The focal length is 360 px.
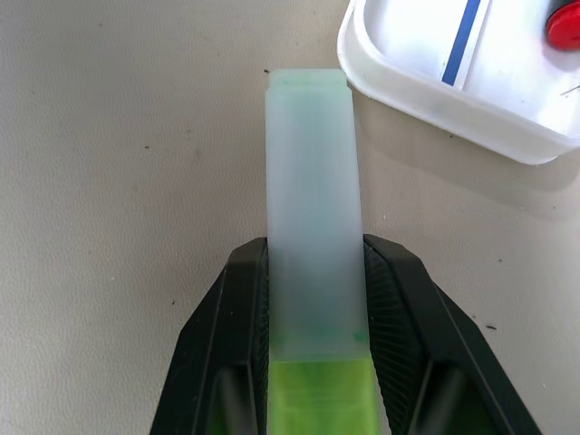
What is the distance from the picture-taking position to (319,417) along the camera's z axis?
8.1 centimetres

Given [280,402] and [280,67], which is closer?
[280,402]

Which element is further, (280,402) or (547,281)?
(547,281)

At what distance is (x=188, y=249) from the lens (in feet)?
0.318

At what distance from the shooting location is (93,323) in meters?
0.089

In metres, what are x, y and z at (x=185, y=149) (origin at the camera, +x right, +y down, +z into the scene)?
(-0.029, -0.019, 0.103)

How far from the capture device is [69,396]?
8.5 centimetres

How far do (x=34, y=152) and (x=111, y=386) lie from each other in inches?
2.58

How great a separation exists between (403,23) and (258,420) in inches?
4.86

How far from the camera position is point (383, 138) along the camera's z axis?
11.2 cm

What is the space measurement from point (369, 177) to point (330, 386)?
6.0 cm

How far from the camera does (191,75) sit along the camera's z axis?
108 mm

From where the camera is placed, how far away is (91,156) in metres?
0.099

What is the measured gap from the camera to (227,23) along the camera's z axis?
0.113 metres

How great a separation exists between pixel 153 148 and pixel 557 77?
0.139 meters

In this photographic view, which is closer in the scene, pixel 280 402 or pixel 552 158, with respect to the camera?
pixel 280 402

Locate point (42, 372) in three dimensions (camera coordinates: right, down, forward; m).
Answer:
(-0.059, 0.037, 0.085)

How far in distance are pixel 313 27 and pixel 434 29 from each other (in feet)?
0.135

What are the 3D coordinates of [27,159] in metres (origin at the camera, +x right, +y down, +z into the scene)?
(-0.070, -0.016, 0.096)

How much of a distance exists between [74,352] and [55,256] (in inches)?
0.98

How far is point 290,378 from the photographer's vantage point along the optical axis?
8.1 centimetres
